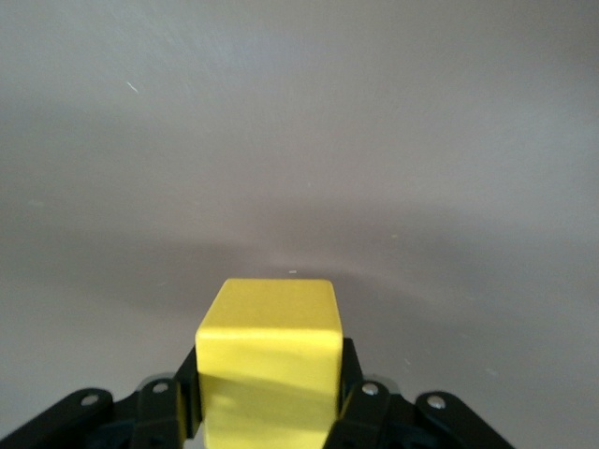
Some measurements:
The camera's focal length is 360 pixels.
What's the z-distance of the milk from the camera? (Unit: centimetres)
no milk in this image
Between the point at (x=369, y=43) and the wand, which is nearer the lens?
no wand visible
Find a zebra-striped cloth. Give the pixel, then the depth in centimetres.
not visible
In this picture, how far from the camera is the point at (x=402, y=429)? (Unit: centimetres)
10.3
Where in the image do you see the block, and how far from the camera (in centimetres)?
(x=270, y=354), 12.3 centimeters
